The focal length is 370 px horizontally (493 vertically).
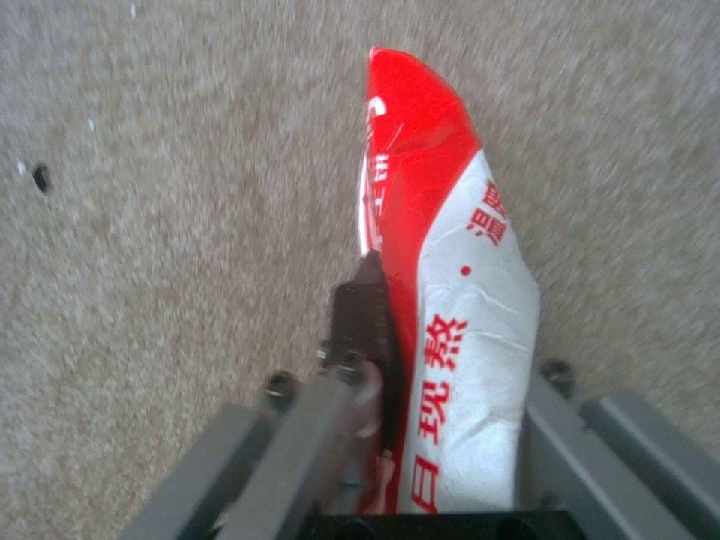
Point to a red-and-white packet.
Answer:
(442, 300)

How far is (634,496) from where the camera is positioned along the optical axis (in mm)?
63

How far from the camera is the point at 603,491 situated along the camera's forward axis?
64 mm

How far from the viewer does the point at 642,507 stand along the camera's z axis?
2.43 inches
